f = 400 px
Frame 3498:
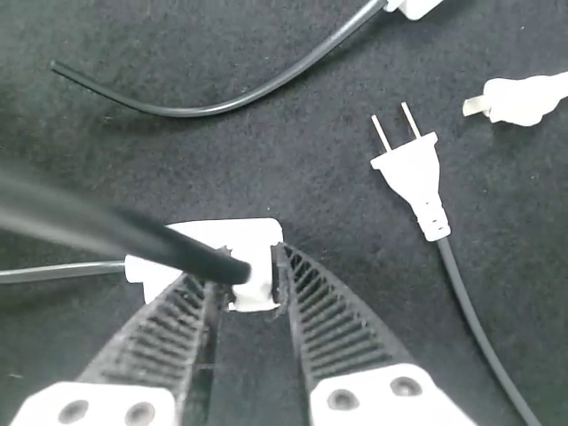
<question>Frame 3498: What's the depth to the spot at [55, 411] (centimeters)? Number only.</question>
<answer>7</answer>
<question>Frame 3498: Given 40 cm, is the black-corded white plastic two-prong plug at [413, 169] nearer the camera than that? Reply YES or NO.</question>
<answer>YES</answer>
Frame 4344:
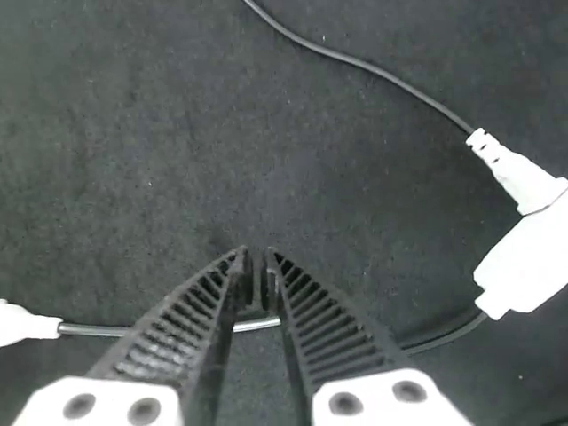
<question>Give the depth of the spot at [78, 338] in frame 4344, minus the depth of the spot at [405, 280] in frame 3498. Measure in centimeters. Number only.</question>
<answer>7</answer>
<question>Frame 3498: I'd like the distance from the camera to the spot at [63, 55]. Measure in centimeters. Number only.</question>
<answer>16</answer>
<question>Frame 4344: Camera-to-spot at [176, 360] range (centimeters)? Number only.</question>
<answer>9</answer>
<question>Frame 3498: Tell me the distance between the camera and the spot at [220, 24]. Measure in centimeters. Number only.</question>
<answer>16</answer>
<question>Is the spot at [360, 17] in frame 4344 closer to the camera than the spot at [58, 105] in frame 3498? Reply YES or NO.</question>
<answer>NO</answer>
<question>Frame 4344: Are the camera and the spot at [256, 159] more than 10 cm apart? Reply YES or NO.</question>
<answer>YES</answer>
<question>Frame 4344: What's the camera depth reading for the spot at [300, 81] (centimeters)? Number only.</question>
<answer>22</answer>
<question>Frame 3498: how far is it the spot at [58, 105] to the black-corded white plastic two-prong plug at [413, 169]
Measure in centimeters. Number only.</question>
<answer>14</answer>
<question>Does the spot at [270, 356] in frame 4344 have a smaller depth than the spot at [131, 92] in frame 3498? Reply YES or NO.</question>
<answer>NO</answer>
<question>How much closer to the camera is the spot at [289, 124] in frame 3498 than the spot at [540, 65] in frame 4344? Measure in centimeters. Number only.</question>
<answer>5</answer>
